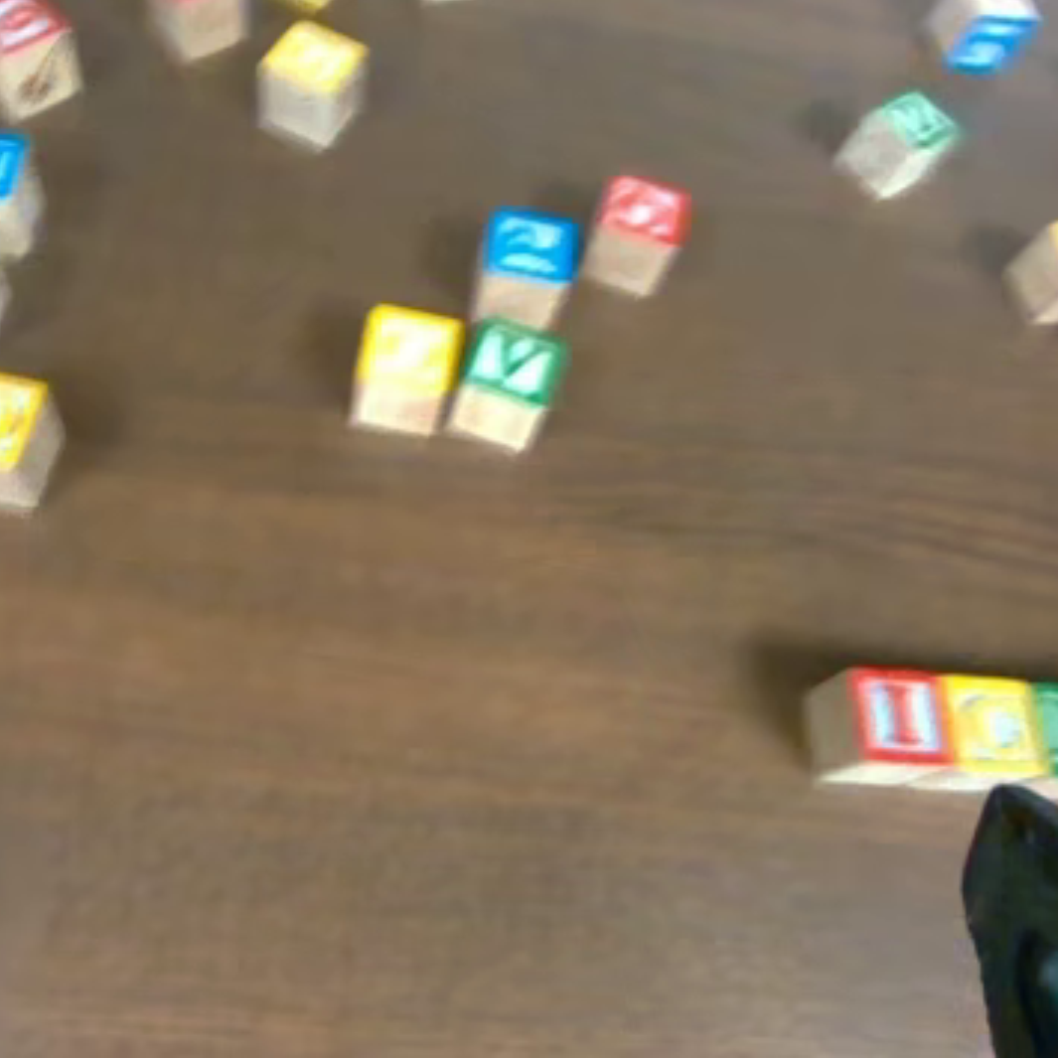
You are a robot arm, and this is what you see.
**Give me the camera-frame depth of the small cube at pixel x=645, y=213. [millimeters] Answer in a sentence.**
The camera is 372 mm from the small cube at pixel x=645, y=213.

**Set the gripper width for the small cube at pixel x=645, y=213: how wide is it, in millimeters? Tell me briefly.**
About 32 mm, judging by the image.

